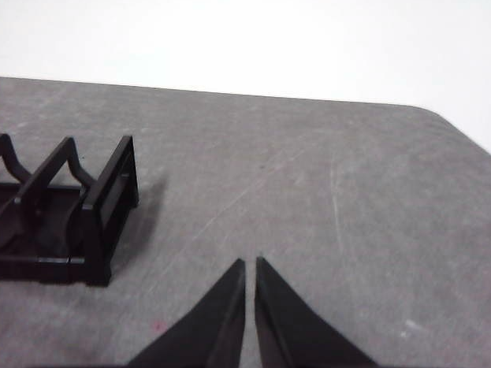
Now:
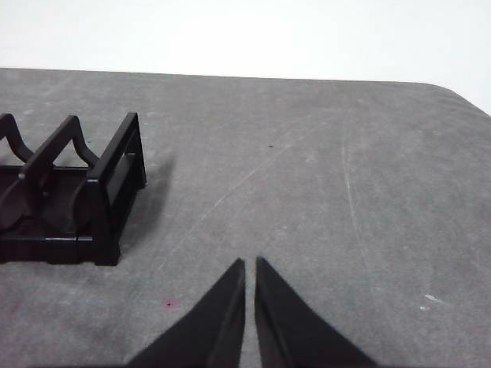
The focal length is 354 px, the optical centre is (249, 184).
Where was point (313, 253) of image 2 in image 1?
[300, 277]
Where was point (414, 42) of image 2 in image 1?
[403, 66]
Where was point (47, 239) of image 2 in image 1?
[40, 259]
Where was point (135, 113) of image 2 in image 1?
[130, 137]
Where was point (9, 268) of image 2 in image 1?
[1, 287]
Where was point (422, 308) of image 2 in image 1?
[402, 334]
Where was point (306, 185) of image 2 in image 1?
[295, 207]
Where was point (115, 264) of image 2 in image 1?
[106, 285]
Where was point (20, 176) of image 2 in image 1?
[16, 200]
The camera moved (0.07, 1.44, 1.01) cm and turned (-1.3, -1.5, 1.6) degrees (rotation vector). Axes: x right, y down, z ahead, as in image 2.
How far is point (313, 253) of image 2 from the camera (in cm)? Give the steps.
In image 1: (300, 277)
Lens distortion: small
With the camera's turn undone = (300, 277) rotated by (1.3, 1.5, -1.6) degrees = (312, 267)
Shift in y = 267 - 253 = 14 px
Pixels from centre = 267 - 184 = 83 px
Depth = (focal length * move down - pixels from centre * move ahead) / shift = (354 * 1.44 - 83 * 1.01) / 14 = (509.76 - 83.83) / 14 = 425.93 / 14 = 30.4 cm
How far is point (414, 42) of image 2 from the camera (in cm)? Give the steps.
In image 1: (403, 66)
Lens distortion: small
With the camera's turn undone = (403, 66) rotated by (1.3, 1.5, -1.6) degrees = (412, 51)
Shift in y = 51 - 42 = 9 px, too small to triangulate
Depth ~ 66.8 cm
